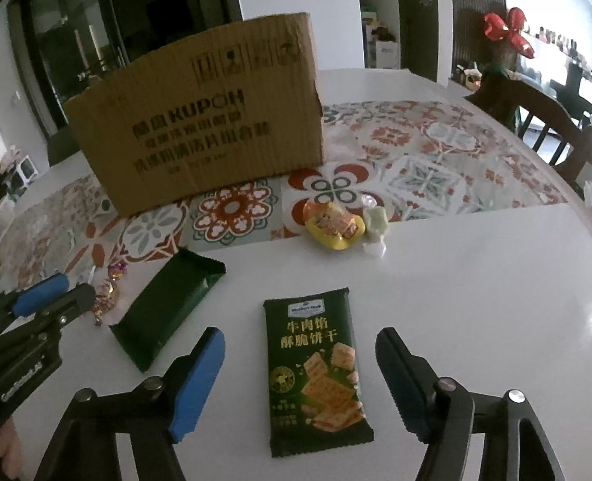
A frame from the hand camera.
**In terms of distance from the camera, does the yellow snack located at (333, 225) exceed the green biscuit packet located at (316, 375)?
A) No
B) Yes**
B) Yes

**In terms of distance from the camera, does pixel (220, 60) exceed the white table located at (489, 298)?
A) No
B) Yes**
B) Yes

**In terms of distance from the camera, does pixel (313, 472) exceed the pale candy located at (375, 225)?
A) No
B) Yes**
A) No

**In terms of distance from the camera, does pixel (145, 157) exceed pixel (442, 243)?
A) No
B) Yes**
B) Yes

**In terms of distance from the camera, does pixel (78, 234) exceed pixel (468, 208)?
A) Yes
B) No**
A) Yes

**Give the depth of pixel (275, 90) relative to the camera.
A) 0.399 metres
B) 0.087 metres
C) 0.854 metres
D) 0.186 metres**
D) 0.186 metres

